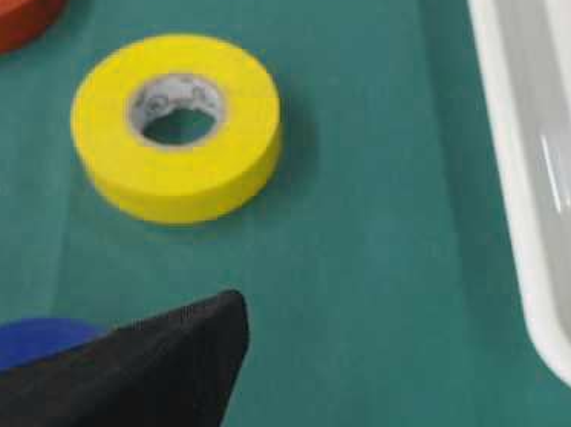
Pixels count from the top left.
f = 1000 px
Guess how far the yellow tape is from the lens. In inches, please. 13.5 inches
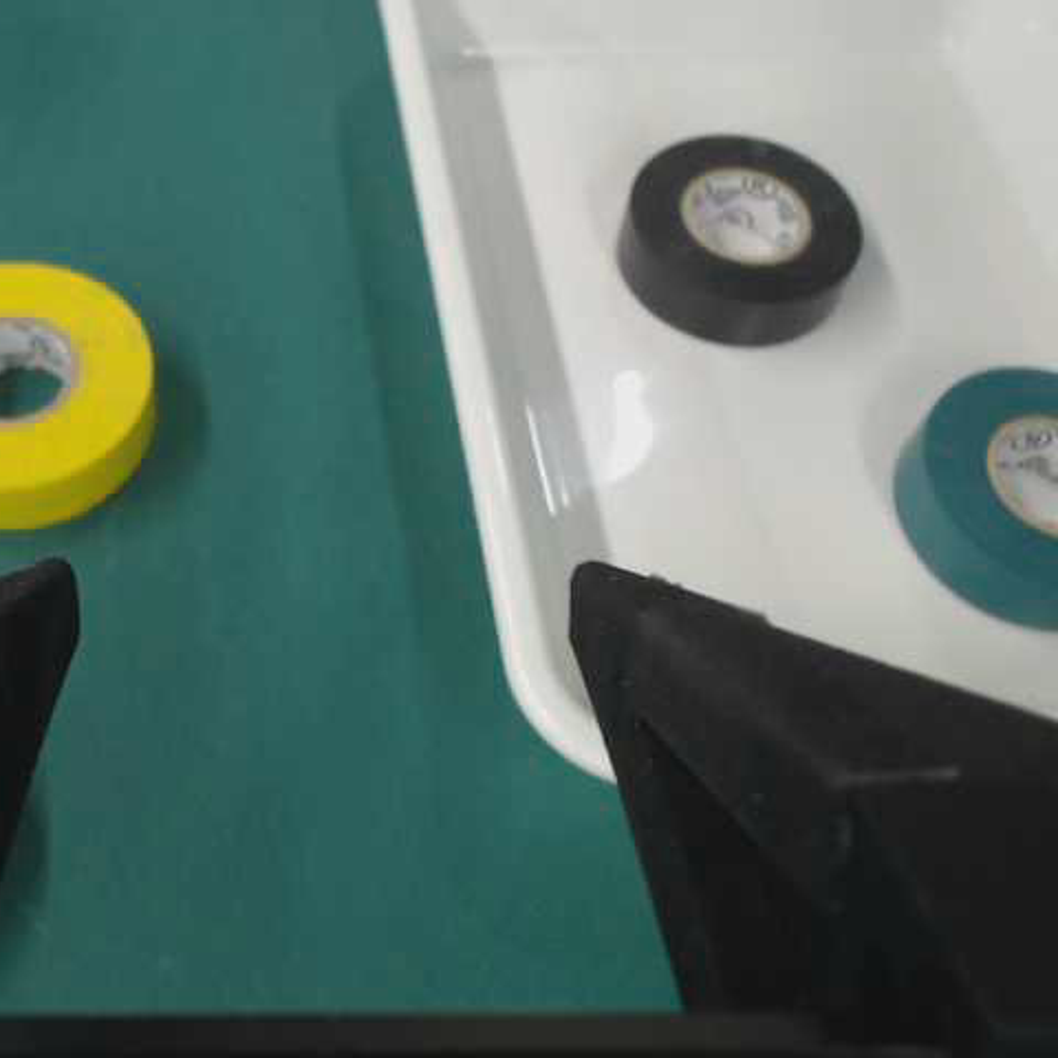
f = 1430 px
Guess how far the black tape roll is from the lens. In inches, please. 16.3 inches
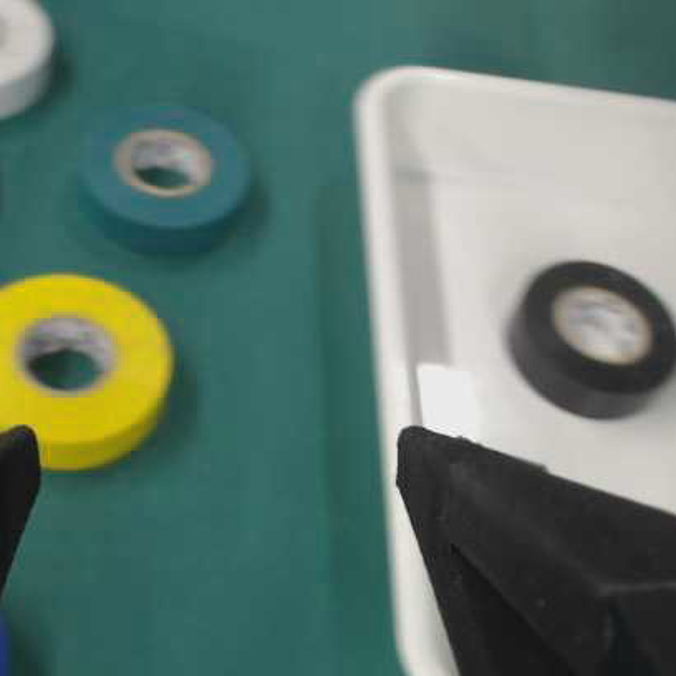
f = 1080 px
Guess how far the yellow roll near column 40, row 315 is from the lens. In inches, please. 15.3 inches
